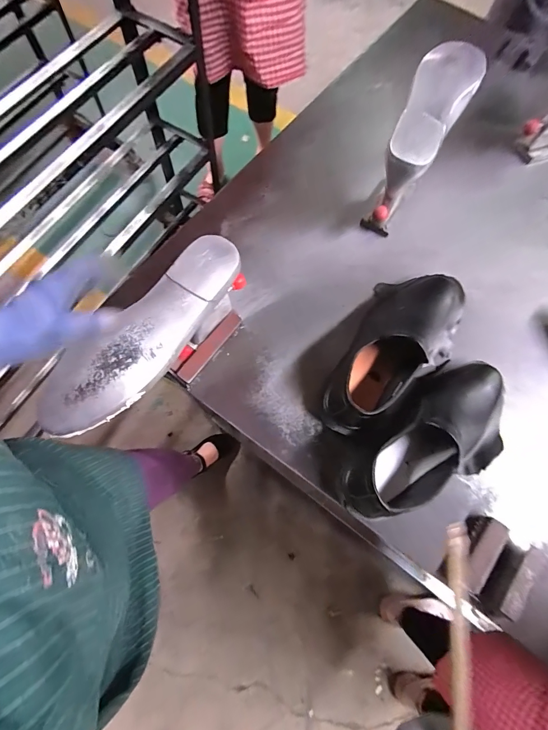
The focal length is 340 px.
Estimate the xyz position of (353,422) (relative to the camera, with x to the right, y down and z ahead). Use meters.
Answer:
(0.117, 0.086, 0.509)

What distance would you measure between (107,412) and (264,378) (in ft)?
0.86

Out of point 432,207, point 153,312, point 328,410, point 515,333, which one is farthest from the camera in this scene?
point 432,207

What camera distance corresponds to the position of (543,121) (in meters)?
0.67

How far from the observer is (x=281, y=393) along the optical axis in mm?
559

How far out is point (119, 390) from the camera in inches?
14.24

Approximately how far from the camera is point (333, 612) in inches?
42.40

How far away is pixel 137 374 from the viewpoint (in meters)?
0.37

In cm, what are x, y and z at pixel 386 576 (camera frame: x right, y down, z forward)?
(37.5, 70.2, 114.3)

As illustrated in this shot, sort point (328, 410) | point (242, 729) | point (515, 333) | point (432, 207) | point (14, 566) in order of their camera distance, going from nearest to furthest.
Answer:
point (14, 566) < point (328, 410) < point (515, 333) < point (432, 207) < point (242, 729)

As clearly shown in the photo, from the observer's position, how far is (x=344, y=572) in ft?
3.71

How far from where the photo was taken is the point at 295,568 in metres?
1.14

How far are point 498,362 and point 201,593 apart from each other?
109.5 centimetres

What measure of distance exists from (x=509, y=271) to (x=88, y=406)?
0.74 m

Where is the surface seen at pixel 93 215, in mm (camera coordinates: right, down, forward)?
(-481, -397, 916)

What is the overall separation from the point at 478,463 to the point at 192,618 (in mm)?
1020

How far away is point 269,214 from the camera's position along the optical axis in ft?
2.18

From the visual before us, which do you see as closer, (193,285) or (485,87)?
(193,285)

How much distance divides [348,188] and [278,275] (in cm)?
25.8

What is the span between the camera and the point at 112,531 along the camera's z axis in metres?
0.49

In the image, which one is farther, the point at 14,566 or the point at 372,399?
the point at 372,399

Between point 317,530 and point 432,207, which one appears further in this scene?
point 317,530

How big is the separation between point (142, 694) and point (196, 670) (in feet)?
0.52
